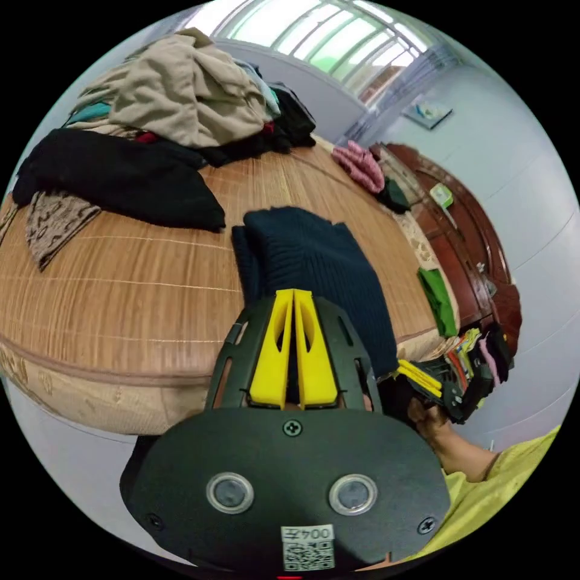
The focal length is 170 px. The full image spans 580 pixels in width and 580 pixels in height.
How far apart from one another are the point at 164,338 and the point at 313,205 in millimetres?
541

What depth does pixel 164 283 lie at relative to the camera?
0.201 metres

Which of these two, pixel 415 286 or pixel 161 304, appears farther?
pixel 415 286

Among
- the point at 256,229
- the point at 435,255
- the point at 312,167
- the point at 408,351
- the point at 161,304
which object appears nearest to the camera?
the point at 161,304

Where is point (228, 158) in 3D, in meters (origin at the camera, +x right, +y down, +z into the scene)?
(-0.184, -0.401, 0.387)

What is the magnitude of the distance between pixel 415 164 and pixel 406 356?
209.4cm

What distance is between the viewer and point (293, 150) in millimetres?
685

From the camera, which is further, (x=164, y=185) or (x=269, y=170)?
(x=269, y=170)

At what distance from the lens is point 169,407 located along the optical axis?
149 millimetres

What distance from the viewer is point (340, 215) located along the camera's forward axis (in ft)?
1.922

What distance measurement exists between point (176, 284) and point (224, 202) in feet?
0.726

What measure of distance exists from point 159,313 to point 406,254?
45.55 inches

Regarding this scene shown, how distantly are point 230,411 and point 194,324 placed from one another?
0.187m

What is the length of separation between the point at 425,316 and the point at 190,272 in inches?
35.41

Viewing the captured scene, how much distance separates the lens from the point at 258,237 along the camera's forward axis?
0.254m

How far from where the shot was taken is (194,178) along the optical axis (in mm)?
256

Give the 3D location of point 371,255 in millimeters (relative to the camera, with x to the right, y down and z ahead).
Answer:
(292, -146, 575)

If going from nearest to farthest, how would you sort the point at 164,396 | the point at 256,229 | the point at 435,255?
the point at 164,396
the point at 256,229
the point at 435,255

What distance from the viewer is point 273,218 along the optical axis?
323mm

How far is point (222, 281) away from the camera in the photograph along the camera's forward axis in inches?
9.89

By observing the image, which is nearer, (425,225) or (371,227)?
(371,227)

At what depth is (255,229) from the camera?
0.259 meters

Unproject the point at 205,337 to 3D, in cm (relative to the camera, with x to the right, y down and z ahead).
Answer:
(-11.3, 5.5, 20.5)
